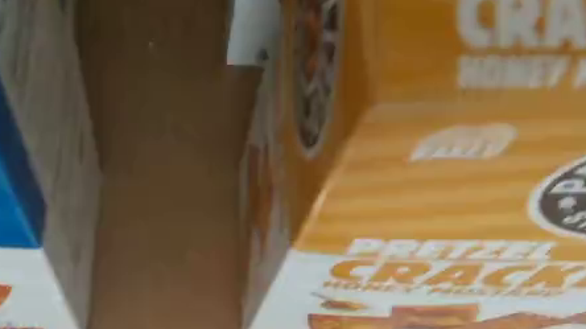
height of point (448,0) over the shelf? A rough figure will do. 9 inches
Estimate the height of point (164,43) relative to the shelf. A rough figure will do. 0 inches
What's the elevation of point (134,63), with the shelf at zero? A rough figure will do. 0 inches
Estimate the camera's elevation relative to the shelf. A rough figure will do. 13 inches
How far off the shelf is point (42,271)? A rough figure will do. 4 inches
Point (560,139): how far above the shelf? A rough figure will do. 8 inches
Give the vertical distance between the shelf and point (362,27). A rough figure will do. 8 inches
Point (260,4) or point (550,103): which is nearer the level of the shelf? point (260,4)
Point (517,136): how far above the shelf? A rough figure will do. 8 inches
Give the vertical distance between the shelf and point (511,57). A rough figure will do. 8 inches
